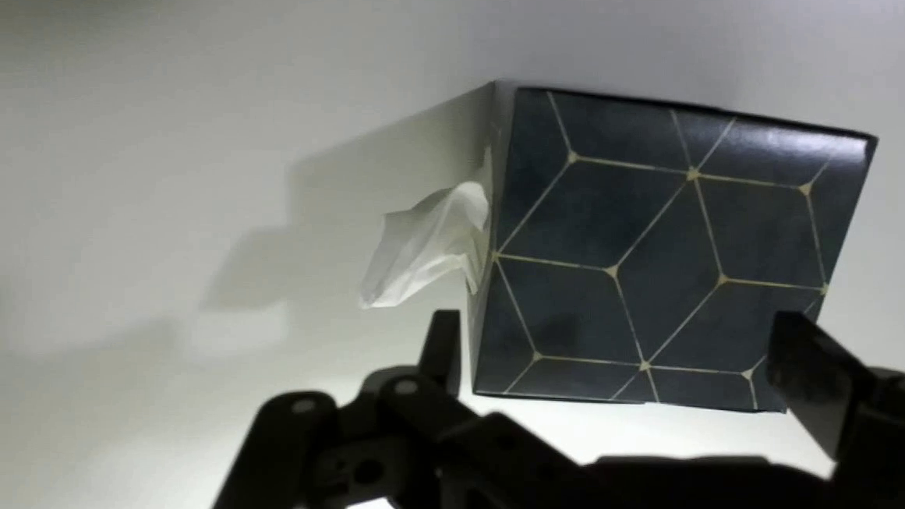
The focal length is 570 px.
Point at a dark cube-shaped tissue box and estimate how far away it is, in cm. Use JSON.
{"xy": [676, 205], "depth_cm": 19.7}
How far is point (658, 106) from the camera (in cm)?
18.9
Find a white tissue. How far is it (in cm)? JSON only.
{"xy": [434, 236], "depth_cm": 19.9}
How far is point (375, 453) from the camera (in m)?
0.113
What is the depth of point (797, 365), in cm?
14.3
